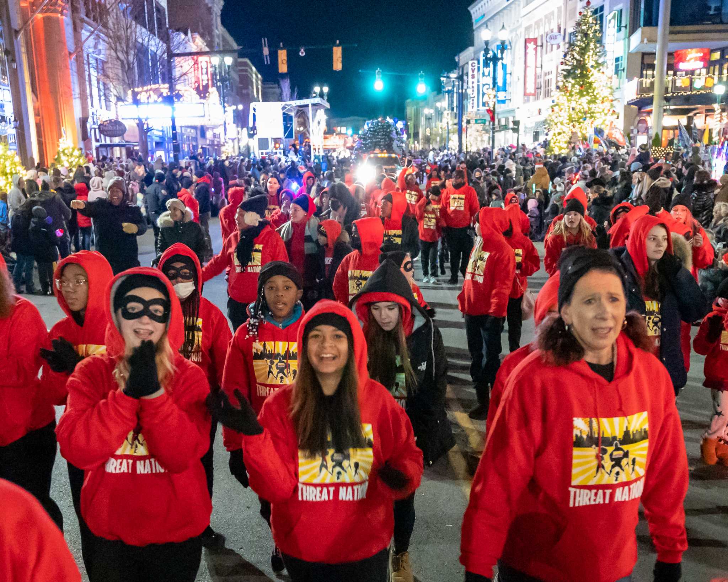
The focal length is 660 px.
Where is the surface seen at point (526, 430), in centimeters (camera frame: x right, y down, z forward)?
(59, 50, 238)

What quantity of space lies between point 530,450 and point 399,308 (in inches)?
62.2

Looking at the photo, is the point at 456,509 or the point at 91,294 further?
the point at 456,509

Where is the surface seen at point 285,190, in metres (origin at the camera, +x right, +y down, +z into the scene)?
(-1.63, -2.09, 13.79)

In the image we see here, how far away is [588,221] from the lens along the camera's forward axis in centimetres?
857

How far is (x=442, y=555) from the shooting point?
4.27 metres

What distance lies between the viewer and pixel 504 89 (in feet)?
196

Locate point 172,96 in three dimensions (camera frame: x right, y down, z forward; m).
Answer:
(-7.38, -7.47, 25.38)

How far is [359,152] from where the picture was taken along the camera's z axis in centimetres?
4288

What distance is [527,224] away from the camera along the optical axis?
9.49 metres

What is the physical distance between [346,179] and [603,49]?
30439 millimetres

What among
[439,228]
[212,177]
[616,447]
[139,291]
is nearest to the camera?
[616,447]

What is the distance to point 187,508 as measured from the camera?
2.81 m

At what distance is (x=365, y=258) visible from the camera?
6.48m

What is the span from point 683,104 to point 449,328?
38.3m

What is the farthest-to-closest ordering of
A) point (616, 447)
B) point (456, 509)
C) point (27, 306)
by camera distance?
1. point (456, 509)
2. point (27, 306)
3. point (616, 447)

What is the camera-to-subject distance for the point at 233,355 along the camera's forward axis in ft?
13.2

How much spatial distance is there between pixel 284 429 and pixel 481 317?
4054 mm

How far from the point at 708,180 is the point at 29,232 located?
40.9 ft

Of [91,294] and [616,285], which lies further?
[91,294]

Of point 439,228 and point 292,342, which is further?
point 439,228

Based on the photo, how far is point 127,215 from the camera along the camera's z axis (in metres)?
9.46

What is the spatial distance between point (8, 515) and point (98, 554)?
156 cm
